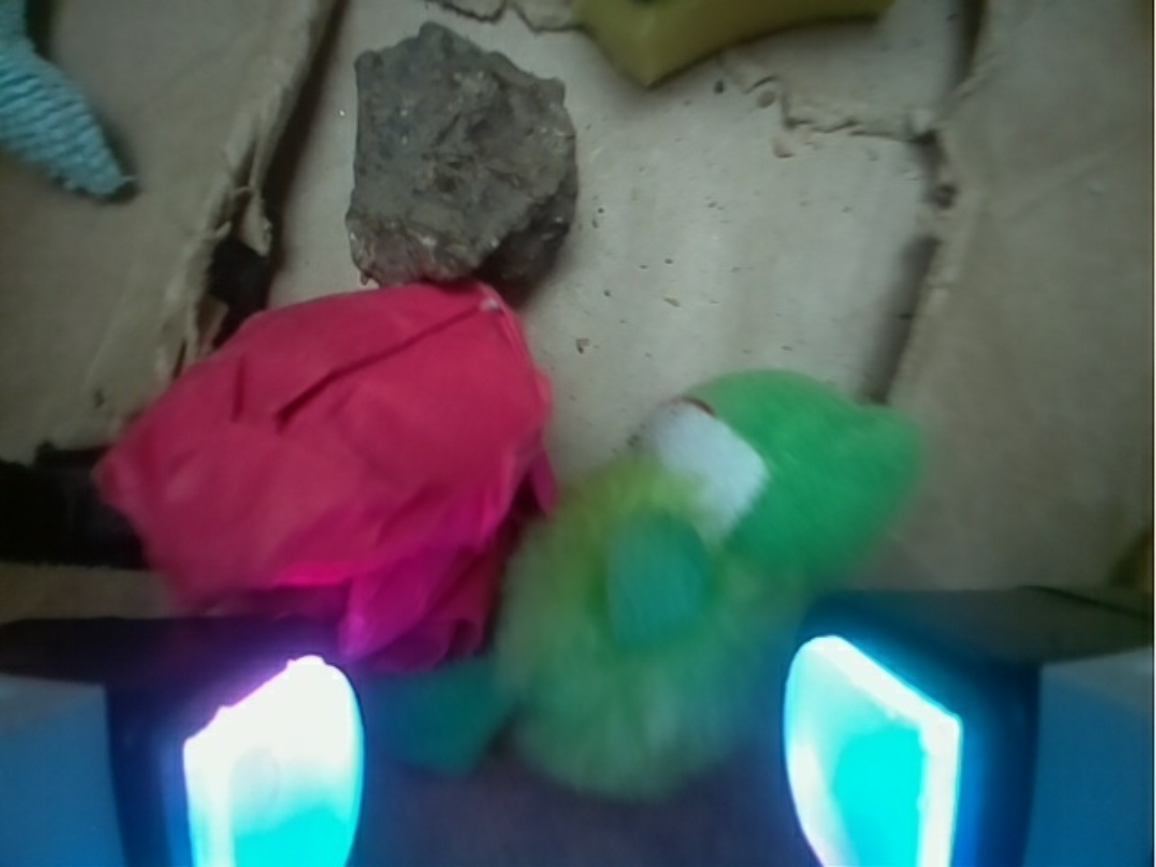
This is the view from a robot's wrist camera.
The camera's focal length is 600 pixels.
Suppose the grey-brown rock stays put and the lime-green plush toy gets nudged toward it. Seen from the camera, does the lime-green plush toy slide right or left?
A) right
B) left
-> B)
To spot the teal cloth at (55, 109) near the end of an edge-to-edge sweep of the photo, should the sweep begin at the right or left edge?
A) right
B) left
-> A)
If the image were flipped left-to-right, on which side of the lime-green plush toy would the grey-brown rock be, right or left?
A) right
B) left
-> A)
